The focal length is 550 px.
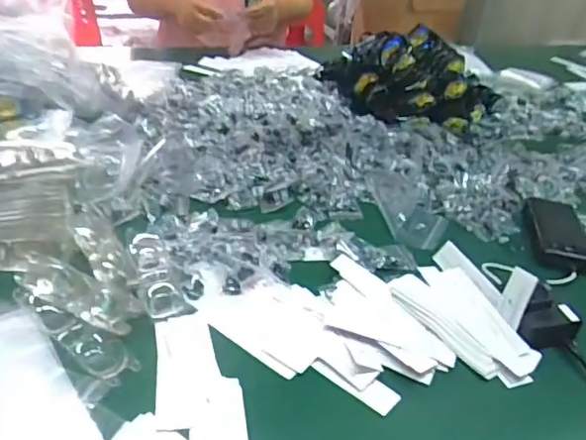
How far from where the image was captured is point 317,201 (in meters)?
0.832

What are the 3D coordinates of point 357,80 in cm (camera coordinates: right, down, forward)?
(13.9, -29.8, 117.7)

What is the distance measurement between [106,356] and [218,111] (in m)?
0.576

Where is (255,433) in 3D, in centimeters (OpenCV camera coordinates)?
(-3.3, 19.1, 49.3)

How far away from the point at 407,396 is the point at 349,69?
824 millimetres

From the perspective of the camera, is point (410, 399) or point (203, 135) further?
point (203, 135)

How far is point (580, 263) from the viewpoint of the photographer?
733mm

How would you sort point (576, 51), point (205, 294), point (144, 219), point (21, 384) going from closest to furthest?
1. point (21, 384)
2. point (205, 294)
3. point (144, 219)
4. point (576, 51)

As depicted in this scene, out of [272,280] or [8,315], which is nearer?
[8,315]

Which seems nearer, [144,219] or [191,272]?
[191,272]

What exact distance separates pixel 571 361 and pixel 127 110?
0.837m

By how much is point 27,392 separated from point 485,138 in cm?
93.8

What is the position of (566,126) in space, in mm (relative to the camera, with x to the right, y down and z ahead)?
(601, -206, 1209)

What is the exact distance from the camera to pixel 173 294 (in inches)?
24.30

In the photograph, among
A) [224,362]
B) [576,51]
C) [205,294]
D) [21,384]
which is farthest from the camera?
[576,51]

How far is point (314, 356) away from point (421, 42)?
85.6 centimetres

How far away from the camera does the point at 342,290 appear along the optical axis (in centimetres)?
64.5

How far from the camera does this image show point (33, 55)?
3.018 feet

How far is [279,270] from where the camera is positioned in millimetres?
676

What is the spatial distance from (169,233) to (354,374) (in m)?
0.311

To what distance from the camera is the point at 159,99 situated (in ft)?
3.428

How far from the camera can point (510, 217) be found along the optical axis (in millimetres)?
829

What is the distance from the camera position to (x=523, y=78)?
1362 mm
